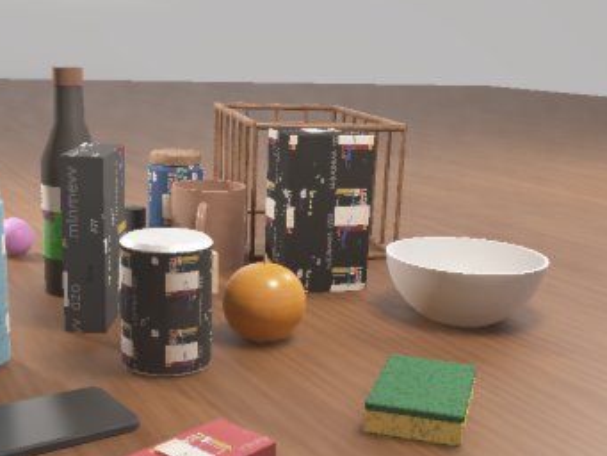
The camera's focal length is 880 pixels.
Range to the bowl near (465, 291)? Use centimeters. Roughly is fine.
82
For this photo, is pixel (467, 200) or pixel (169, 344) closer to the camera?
pixel (169, 344)
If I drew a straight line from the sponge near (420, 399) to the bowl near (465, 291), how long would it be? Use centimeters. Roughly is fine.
22
